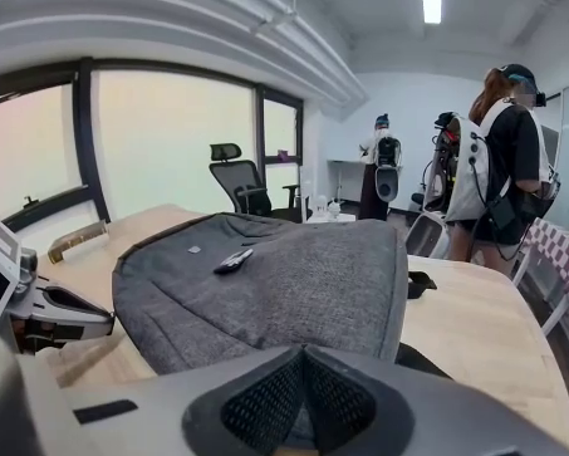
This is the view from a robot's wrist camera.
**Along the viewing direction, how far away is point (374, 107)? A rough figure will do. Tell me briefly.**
Seen from the camera, point (374, 107) lies at a depth of 2.8 metres.

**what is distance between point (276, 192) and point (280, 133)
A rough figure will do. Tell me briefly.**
From point (276, 192) to point (280, 133) it is 0.8 metres.

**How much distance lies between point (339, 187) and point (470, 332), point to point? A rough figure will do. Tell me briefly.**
In the real scene, point (339, 187) and point (470, 332) are separated by 3.5 metres, point to point.

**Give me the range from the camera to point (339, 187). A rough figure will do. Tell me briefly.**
Looking through the camera, point (339, 187) is about 3.4 metres away.

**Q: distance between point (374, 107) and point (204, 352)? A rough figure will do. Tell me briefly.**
As the crow flies, point (374, 107) to point (204, 352) is 3.8 metres.

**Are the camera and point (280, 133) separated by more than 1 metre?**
yes

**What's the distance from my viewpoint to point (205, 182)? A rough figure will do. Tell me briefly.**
Looking through the camera, point (205, 182) is about 1.8 metres away.

